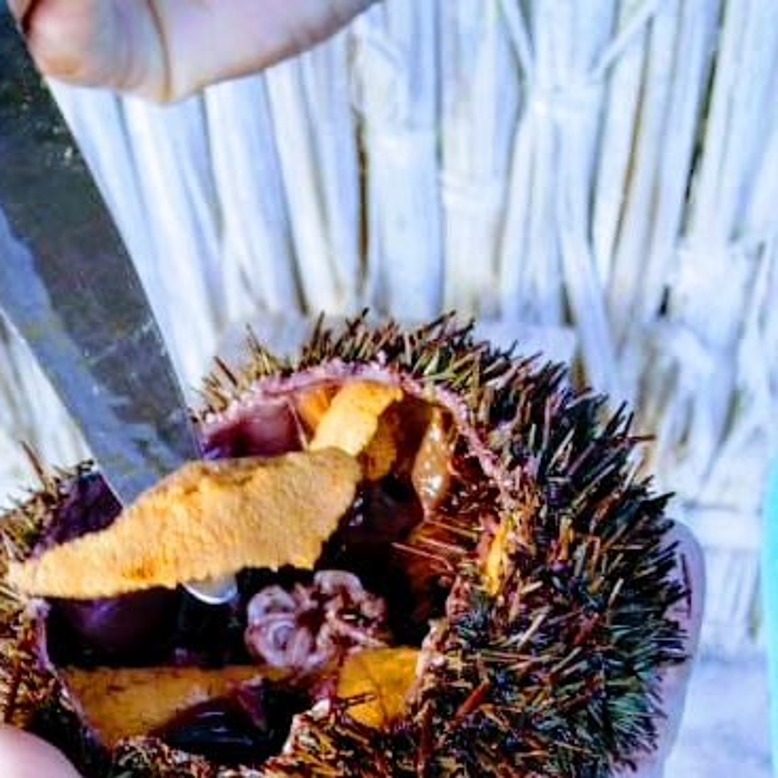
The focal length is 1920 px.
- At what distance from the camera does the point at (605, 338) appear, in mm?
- 328 millimetres
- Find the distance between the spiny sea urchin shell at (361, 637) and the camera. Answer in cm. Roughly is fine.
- 25 centimetres
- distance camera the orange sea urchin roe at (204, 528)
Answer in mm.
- 232 millimetres
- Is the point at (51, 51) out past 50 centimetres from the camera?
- nope
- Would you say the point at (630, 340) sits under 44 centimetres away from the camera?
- yep
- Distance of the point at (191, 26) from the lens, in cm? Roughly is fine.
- 28 centimetres
